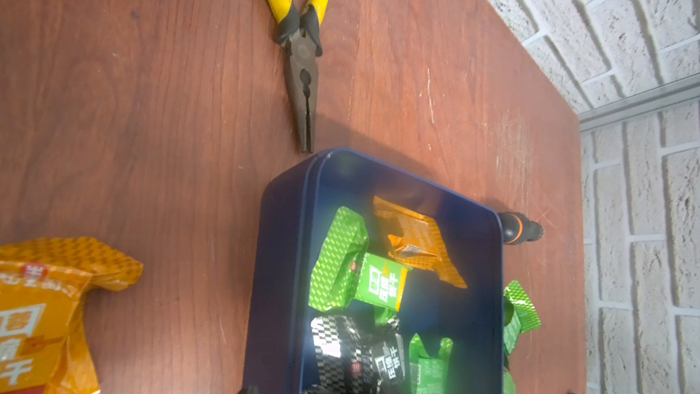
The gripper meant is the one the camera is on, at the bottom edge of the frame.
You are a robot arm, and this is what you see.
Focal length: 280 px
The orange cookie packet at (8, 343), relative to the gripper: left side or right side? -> Easy: left.
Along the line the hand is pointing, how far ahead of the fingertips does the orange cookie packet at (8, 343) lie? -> It's 0.5 cm.
